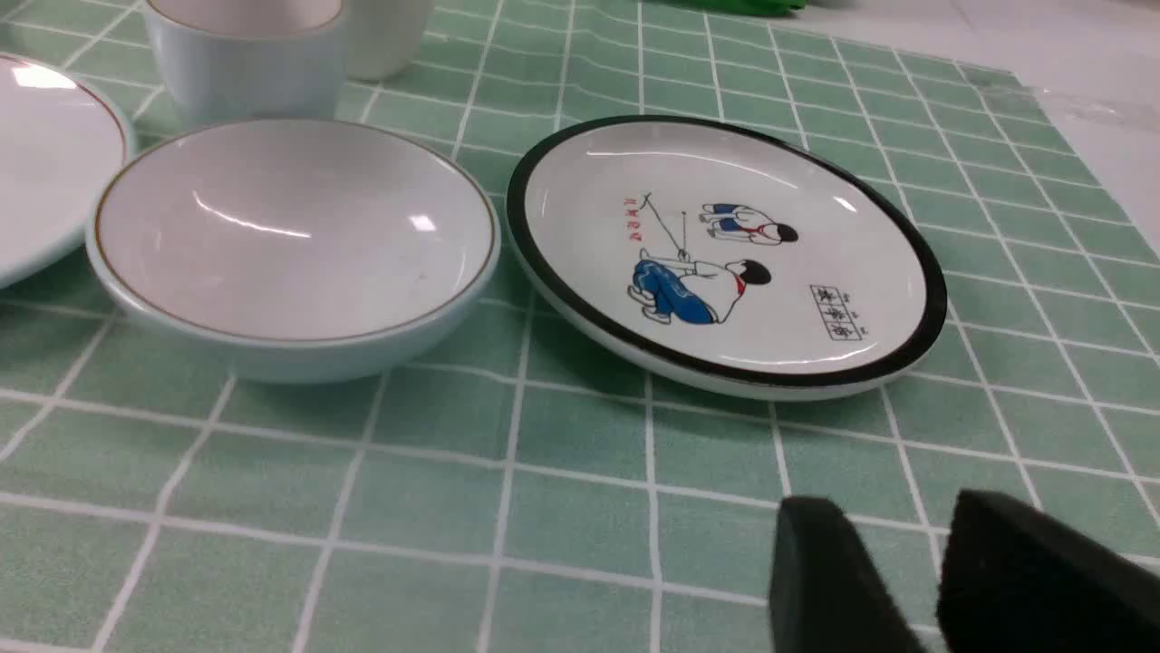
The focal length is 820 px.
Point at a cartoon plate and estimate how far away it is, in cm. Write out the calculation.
Position in the image: (725, 254)
Opposite edges: (507, 193), (943, 325)
Size in pixels = √((943 − 507)² + (325 − 193)²) = 456 px
Physical size ≈ 17.3 cm
Depth = focal length × physical size ÷ size in pixels = 820 × 17.3 ÷ 456 = 31.1 cm
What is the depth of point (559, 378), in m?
0.283
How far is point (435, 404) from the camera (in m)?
0.266
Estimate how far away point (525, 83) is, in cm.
43.7
